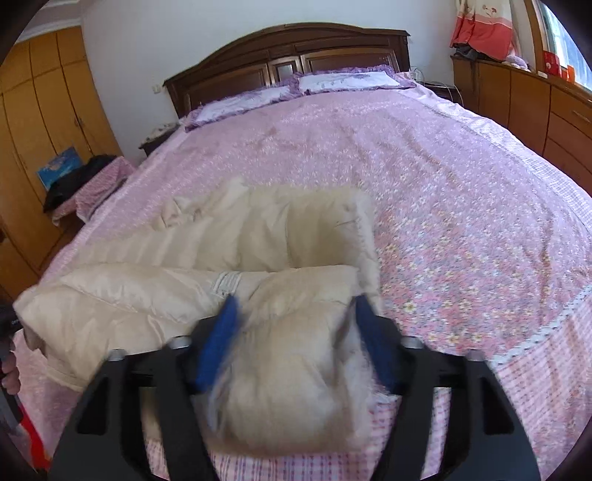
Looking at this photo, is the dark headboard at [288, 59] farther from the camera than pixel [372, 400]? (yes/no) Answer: yes
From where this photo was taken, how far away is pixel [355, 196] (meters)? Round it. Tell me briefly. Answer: The distance between the lens and pixel [355, 196] is 0.18 m.
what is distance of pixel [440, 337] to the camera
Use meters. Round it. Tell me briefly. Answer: The depth of pixel [440, 337] is 0.14 m.
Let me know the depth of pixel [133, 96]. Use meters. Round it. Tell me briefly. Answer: Pixel [133, 96] appears at a camera distance of 1.46 m.
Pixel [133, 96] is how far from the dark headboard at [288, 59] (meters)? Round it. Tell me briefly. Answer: The distance of the dark headboard at [288, 59] from pixel [133, 96] is about 1.52 m.
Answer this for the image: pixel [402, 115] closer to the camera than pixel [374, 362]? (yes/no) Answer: no
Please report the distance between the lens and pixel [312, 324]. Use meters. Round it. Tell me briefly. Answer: From the viewpoint of this photo, pixel [312, 324] is 0.10 m away.
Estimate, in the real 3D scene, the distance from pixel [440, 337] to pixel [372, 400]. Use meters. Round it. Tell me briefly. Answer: The 3D distance between pixel [440, 337] and pixel [372, 400] comes to 0.07 m.
